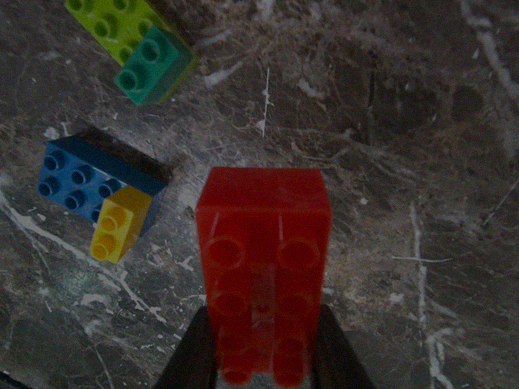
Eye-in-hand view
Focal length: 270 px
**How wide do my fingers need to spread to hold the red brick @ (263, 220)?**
About 0.031m, judging by the image.

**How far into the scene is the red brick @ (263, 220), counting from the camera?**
Estimated at 0.063m.

